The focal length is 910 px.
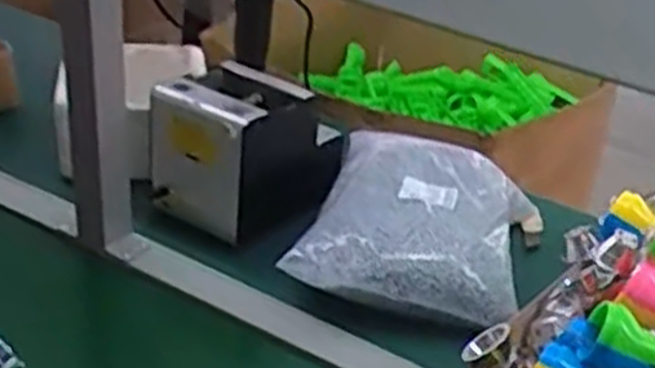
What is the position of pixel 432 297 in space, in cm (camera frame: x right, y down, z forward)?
(9.9, 10.7, 85.3)

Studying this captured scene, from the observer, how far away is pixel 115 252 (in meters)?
0.947

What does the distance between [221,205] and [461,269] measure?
281 millimetres

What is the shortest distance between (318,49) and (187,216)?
2.692 feet

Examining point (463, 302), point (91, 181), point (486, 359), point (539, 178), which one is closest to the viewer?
point (486, 359)

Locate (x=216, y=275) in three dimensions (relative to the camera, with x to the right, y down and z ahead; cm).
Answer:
(-10.8, 9.0, 90.1)

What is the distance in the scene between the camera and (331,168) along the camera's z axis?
103.6cm

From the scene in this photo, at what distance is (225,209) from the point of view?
991 mm

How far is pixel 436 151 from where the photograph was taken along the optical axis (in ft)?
3.383

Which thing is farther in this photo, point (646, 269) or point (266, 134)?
point (266, 134)

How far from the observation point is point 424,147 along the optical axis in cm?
104.4

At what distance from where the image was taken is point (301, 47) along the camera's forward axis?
4.256 ft

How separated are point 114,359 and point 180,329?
12.2 cm

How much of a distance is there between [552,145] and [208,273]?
0.624 m

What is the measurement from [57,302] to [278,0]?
0.433m

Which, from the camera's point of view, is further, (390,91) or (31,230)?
(390,91)

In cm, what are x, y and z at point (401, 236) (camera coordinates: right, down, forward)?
(7.2, 5.1, 88.2)

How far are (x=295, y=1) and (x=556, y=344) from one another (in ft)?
2.075

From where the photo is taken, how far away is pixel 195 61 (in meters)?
1.212

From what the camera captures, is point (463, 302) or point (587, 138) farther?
point (587, 138)

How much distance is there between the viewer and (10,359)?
2.558 feet

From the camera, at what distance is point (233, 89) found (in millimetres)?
1012

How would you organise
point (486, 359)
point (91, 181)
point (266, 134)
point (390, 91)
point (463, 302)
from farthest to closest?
point (390, 91)
point (91, 181)
point (266, 134)
point (463, 302)
point (486, 359)
